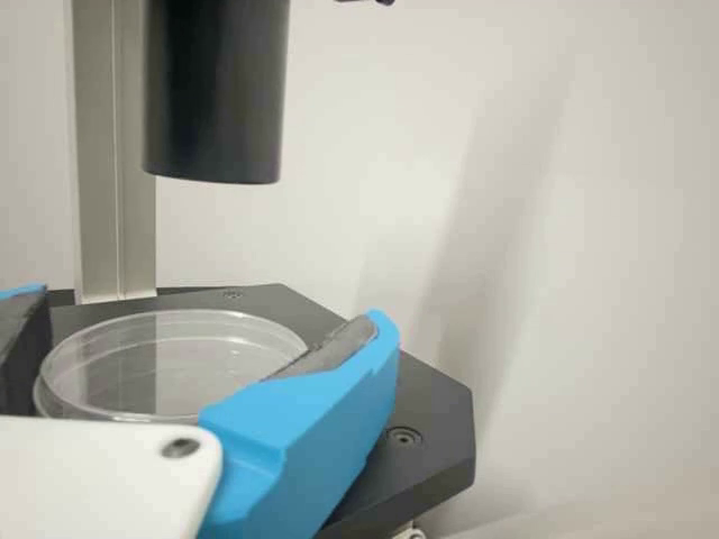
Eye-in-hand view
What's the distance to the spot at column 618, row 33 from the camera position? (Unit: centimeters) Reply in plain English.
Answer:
It's roughly 37.0 centimetres from the lens.
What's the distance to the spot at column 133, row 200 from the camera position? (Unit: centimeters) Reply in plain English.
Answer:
It's roughly 27.3 centimetres from the lens.
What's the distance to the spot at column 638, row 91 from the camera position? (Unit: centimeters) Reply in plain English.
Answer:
It's roughly 36.9 centimetres from the lens.
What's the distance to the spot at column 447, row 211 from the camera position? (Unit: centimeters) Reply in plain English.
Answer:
It's roughly 46.2 centimetres from the lens.
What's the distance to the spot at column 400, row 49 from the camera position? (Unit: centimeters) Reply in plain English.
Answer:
It's roughly 46.3 centimetres from the lens.
